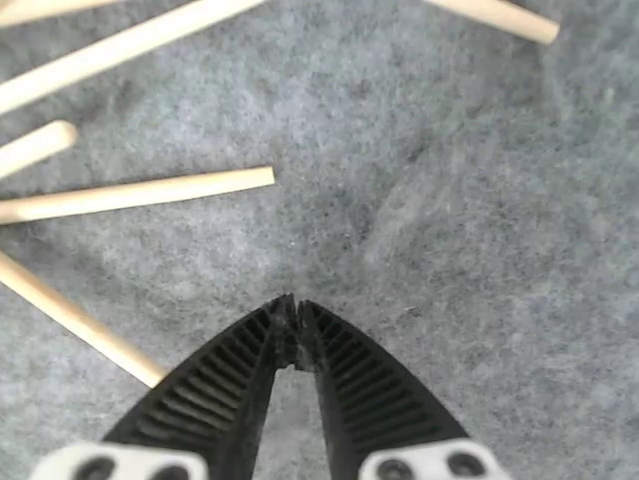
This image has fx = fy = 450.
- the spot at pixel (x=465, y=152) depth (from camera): 4.6 inches
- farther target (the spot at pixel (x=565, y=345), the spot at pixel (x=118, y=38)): the spot at pixel (x=565, y=345)
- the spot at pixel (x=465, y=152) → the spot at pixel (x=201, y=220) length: 2.8 inches
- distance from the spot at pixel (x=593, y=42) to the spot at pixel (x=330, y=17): 2.5 inches
